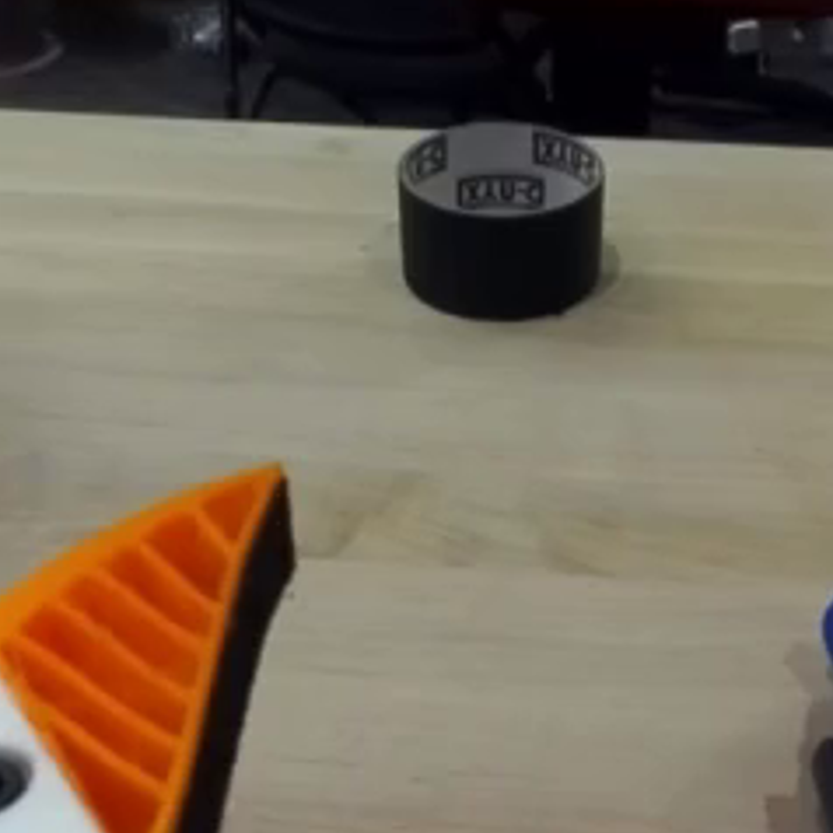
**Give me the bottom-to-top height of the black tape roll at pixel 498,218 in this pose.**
About 0.048 meters.

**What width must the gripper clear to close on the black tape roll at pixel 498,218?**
About 0.079 meters.

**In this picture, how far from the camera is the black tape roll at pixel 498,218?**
About 0.491 meters.

